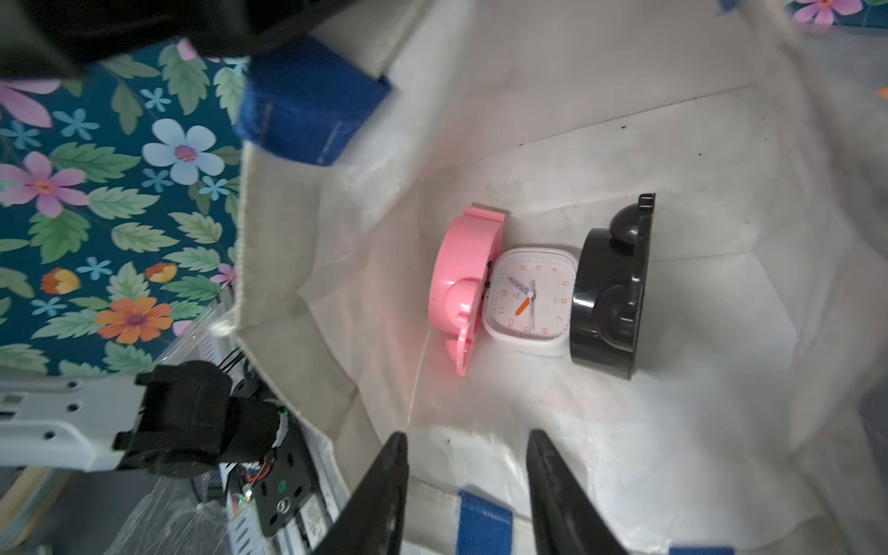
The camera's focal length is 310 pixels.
**One statement says the black clock @ x=610, y=298 is right of the image centre; another says it is left. Which should be accepted, the first or the second?**
The first

**Once the picture is given a quarter turn to the left, is the black clock @ x=610, y=298 positioned higher or lower than the pink clock @ x=464, y=288?**
Higher

